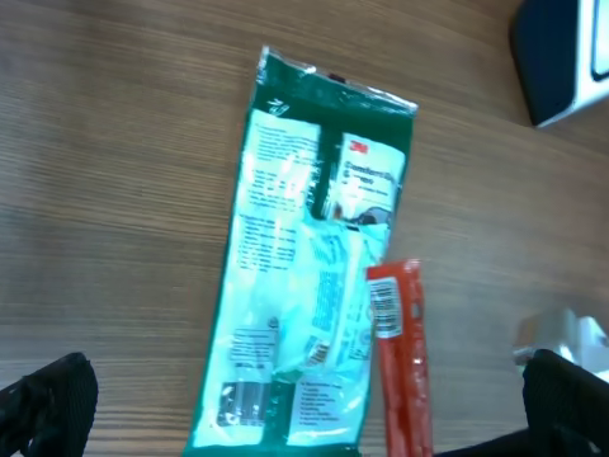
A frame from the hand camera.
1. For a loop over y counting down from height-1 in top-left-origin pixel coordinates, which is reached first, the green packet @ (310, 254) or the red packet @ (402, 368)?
The red packet.
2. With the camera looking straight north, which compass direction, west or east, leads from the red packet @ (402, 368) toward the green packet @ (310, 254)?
West.
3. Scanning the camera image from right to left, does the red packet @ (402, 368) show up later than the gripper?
No.
